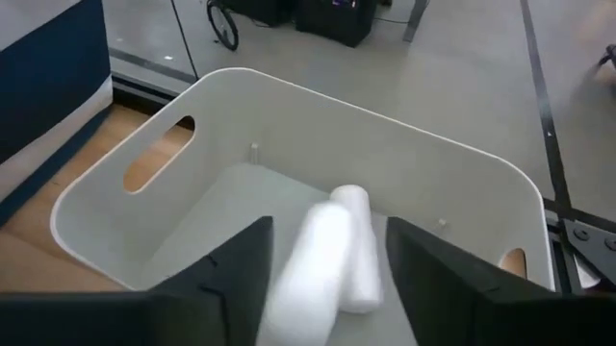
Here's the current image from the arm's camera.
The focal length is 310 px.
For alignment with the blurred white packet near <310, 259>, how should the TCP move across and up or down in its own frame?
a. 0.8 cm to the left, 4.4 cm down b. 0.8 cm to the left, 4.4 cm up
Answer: a
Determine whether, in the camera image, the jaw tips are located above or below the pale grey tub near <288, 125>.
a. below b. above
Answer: a
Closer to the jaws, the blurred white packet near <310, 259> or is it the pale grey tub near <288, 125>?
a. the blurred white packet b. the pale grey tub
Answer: a
